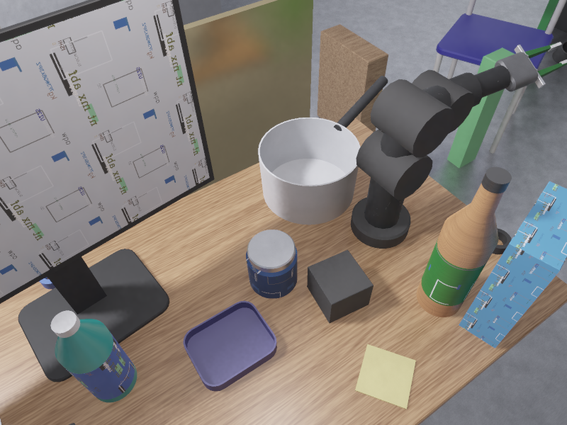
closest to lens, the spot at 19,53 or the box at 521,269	The spot at 19,53
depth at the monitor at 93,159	58.5 cm
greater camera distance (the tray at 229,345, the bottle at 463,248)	The tray
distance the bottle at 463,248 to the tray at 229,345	39.1 cm
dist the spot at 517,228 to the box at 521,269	151.7 cm
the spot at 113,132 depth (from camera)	58.1 cm
